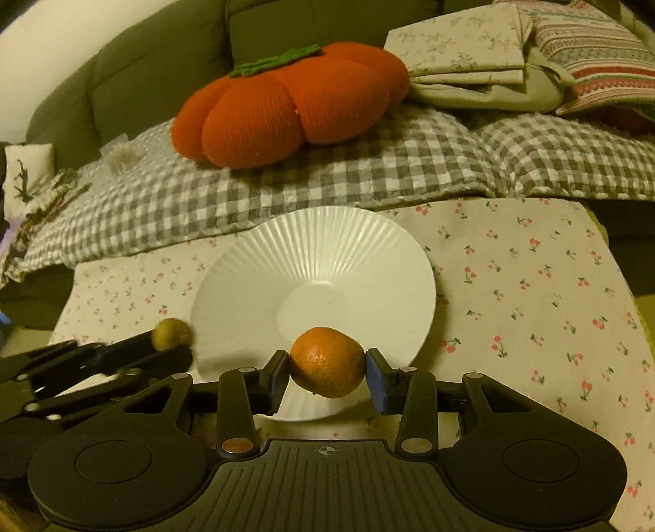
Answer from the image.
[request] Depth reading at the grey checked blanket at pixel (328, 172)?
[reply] Somewhere near 14 inches.
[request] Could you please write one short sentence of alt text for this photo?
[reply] A black gripper holds a small round fruit in front of a white plate in a living room.
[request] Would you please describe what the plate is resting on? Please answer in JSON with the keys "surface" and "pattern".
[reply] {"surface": "a cloth-covered table", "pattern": "small red cherry-like motifs on a cream background"}
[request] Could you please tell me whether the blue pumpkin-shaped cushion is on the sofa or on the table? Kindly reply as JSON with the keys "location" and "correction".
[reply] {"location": "on the sofa", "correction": "The pumpkin-shaped cushion is orange, not blue."}
